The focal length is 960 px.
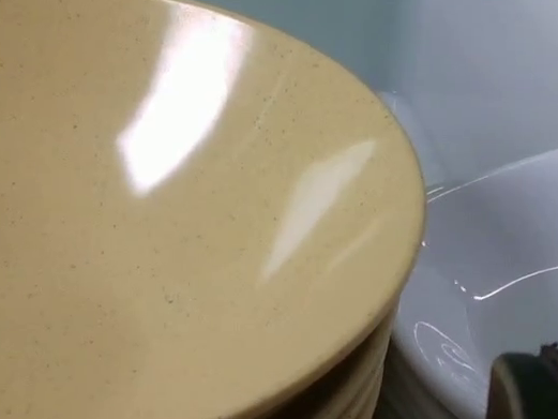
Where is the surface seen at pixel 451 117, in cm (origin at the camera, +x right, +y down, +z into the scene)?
(10.0, -5.3, 56.0)

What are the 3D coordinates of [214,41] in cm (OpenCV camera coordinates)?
(-2.2, -5.7, 32.6)

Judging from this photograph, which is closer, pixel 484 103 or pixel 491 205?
pixel 491 205

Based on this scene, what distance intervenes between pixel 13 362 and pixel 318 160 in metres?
0.110

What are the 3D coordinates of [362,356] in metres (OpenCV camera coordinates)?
(0.019, 0.033, 0.219)

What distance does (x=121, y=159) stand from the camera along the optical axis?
1.093 ft

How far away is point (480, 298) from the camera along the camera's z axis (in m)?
0.299

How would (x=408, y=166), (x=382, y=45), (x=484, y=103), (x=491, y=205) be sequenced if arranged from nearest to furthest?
1. (x=408, y=166)
2. (x=491, y=205)
3. (x=484, y=103)
4. (x=382, y=45)

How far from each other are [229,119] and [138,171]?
3.8 centimetres

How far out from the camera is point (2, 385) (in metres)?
0.284

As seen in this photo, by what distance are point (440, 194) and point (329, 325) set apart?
0.113m

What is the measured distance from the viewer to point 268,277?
289 mm

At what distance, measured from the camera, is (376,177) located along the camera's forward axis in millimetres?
264

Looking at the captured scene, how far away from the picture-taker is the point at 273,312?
27.5 centimetres

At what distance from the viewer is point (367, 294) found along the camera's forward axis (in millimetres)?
218

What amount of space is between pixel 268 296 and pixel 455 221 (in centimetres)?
6.9

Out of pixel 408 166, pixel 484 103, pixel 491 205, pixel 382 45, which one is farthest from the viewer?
pixel 382 45

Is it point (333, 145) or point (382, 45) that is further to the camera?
point (382, 45)

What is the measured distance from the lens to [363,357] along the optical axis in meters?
0.221

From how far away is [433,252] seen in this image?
30.0 centimetres

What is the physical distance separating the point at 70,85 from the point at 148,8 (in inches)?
1.51

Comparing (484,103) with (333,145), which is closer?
(333,145)

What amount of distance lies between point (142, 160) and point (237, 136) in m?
0.037
